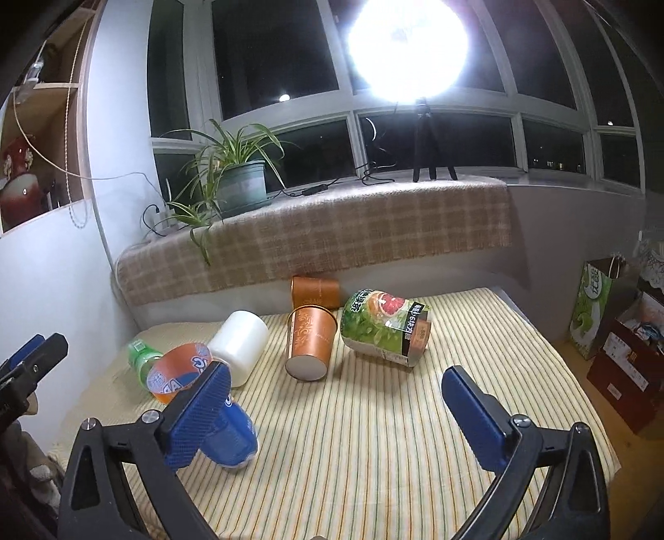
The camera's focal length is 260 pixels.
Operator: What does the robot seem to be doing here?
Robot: Picking up or sorting cups
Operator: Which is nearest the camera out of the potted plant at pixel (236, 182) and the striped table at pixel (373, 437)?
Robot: The striped table
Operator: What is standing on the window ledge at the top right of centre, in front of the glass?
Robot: A bright lamp on a tripod
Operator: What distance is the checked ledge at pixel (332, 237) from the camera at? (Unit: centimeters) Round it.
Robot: About 48cm
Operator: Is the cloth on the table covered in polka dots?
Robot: No, it has stripes.
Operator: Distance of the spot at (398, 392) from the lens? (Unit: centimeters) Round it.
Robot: About 29cm
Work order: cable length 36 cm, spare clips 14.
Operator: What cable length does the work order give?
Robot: The work order gives a cable length of 36 cm.
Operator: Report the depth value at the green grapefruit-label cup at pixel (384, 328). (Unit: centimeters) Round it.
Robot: About 31cm
